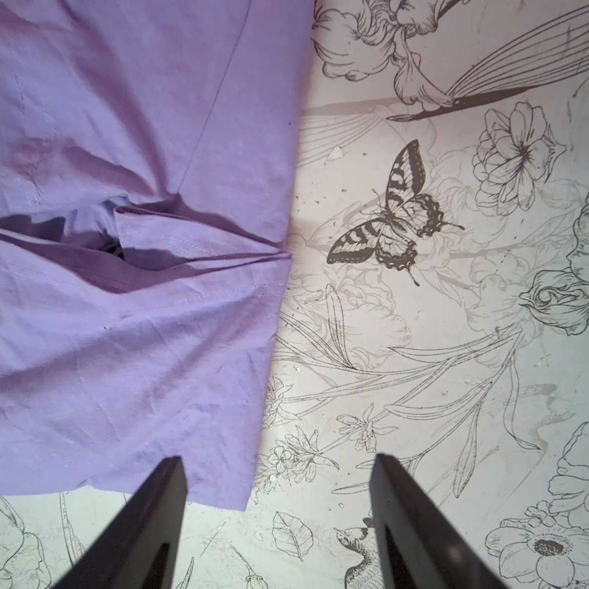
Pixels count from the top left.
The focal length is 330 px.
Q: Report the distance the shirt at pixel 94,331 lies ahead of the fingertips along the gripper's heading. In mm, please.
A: Still 122 millimetres.
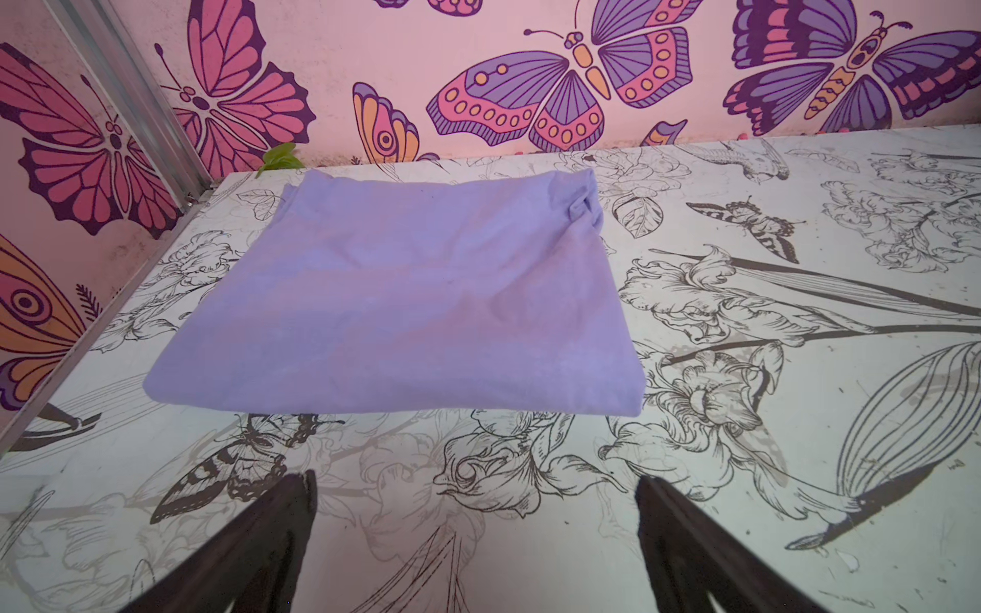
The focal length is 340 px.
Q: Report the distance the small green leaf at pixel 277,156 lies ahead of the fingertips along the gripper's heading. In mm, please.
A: Still 365 millimetres.
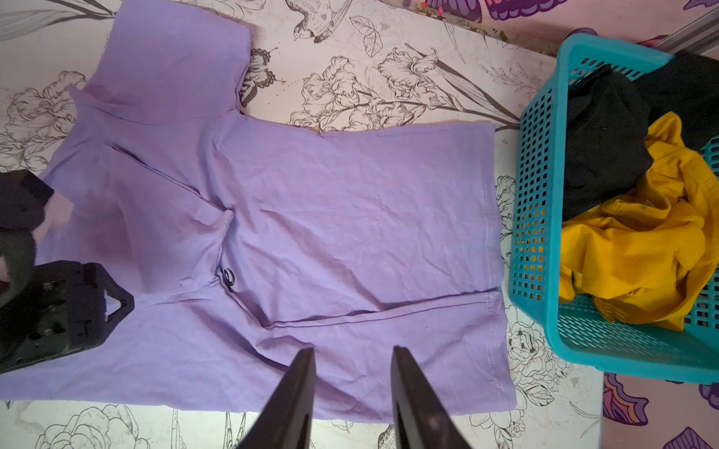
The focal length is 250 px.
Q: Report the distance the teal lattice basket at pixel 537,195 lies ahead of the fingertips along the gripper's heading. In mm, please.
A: Still 242 millimetres.
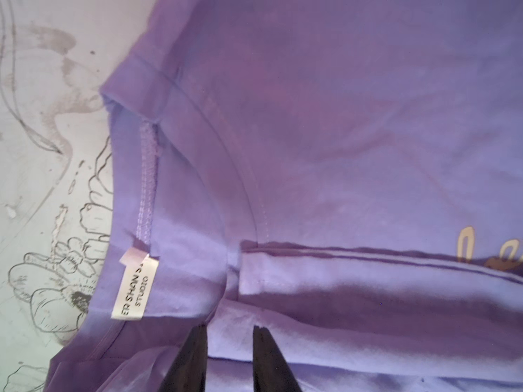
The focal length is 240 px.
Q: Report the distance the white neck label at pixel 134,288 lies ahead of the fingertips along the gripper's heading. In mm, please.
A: Still 40 millimetres.
